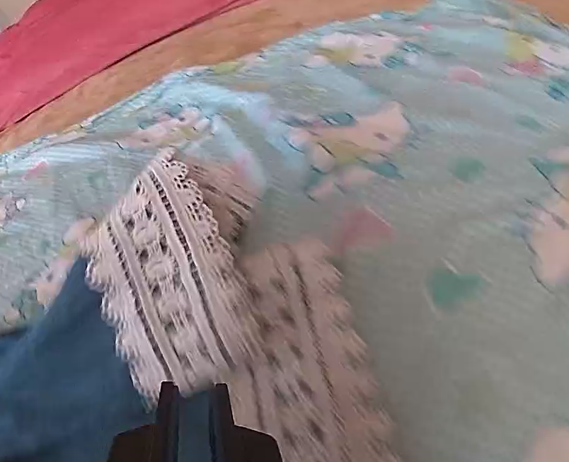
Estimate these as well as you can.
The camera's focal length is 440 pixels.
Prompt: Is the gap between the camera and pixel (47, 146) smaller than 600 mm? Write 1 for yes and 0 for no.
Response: 1

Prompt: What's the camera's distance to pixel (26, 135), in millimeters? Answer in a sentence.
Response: The distance between the lens and pixel (26, 135) is 577 mm.

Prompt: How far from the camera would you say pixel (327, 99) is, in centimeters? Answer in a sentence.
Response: In camera coordinates, pixel (327, 99) has a depth of 35.3 cm.

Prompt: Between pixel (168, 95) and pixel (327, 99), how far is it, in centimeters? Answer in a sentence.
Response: Pixel (168, 95) lies at a distance from pixel (327, 99) of about 19.7 cm.

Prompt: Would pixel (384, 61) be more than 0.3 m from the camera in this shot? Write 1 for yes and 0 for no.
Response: 1

